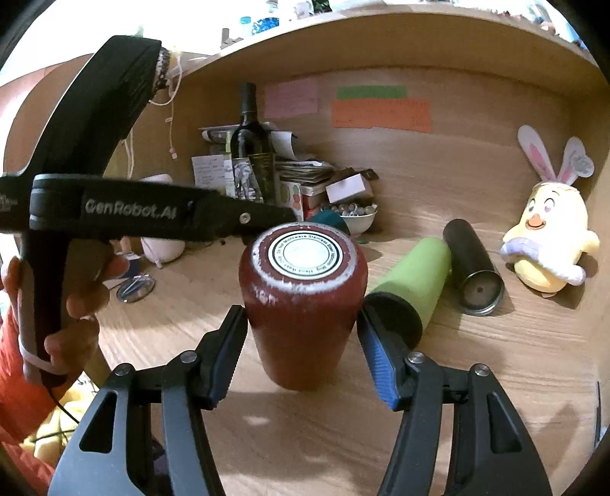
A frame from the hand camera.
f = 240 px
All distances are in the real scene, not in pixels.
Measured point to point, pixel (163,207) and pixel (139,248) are 415 mm apart.
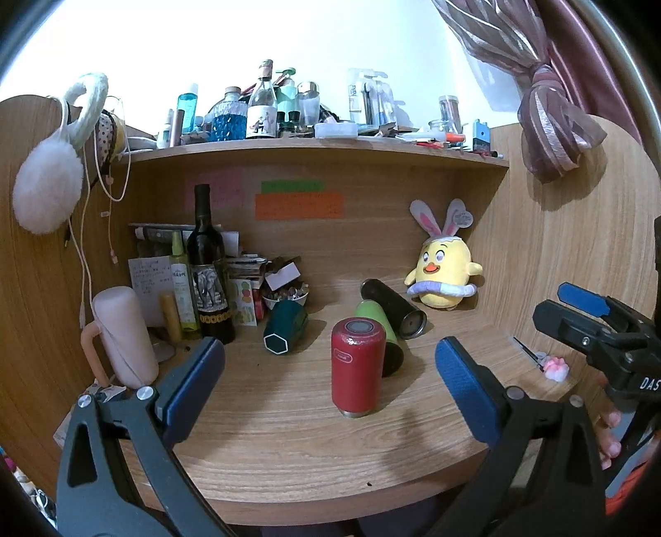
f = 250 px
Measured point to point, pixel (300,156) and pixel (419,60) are 520 mm apart.
